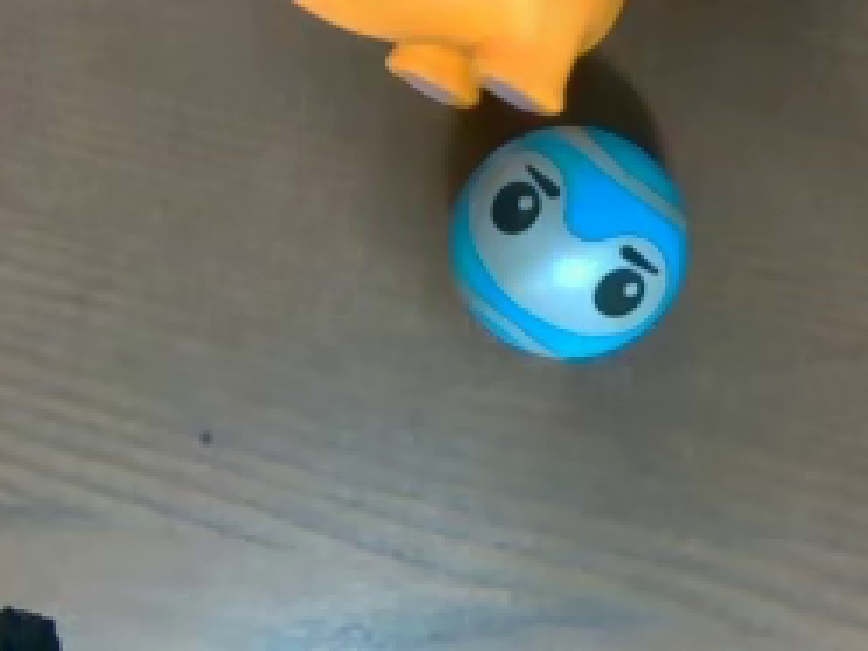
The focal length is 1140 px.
Centring the blue face ball at pixel x=568, y=243 horizontally in the frame: does it need to travel right or left?
A: left
B: right
A

Is the blue face ball at pixel x=568, y=243 too wide relative to a 10 cm gripper opening?
A: Yes
B: No
B

